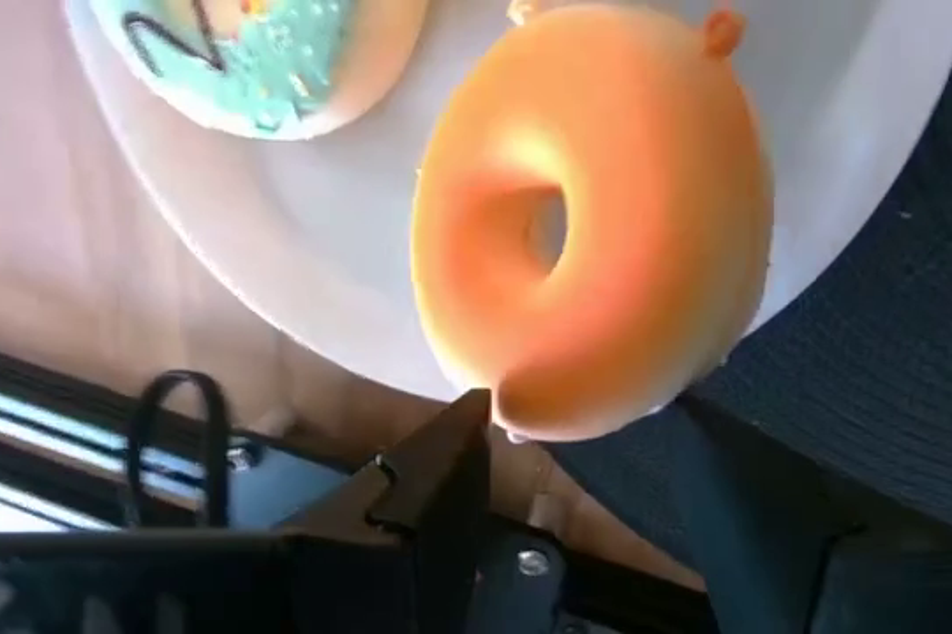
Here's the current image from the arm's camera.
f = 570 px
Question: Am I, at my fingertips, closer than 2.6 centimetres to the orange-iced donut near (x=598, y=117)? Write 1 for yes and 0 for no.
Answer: 0

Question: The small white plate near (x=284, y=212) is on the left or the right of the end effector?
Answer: left

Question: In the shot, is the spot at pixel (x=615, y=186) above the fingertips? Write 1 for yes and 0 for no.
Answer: 1

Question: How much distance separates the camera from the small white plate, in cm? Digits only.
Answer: 18.3

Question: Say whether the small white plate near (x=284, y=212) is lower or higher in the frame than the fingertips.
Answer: higher

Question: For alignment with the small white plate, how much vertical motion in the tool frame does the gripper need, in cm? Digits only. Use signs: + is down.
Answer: -2.6

